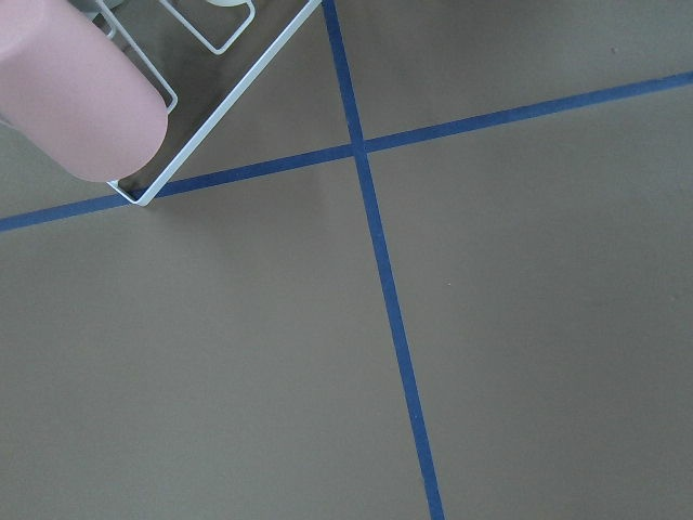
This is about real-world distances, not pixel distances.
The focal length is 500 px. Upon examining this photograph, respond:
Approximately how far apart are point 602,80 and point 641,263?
0.142 meters

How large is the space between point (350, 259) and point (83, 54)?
0.696ft

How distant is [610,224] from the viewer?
378mm

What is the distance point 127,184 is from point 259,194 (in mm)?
101

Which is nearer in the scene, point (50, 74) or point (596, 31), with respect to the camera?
point (50, 74)

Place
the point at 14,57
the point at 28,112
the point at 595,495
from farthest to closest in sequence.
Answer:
the point at 595,495 → the point at 28,112 → the point at 14,57

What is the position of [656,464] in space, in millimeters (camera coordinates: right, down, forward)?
(229, 149, 371)

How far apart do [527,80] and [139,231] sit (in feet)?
1.042

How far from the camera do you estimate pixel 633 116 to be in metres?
0.381

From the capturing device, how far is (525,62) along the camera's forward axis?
38.4cm

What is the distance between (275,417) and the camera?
37.7 centimetres

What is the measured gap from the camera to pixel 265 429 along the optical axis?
0.377 metres

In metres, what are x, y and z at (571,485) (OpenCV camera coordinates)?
(0.166, 0.165, 0.372)

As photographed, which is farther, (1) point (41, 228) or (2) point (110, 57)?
(1) point (41, 228)

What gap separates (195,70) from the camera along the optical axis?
38.7 cm

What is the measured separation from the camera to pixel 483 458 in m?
0.374

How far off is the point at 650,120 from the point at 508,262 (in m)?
0.153

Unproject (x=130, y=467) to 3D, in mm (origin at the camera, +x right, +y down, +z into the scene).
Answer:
(-163, 154, 378)

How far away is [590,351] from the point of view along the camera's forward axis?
37.5 centimetres

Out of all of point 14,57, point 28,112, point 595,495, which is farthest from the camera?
point 595,495

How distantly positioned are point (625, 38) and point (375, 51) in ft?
0.628

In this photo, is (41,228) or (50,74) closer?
(50,74)

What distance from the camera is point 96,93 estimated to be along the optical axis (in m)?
0.273
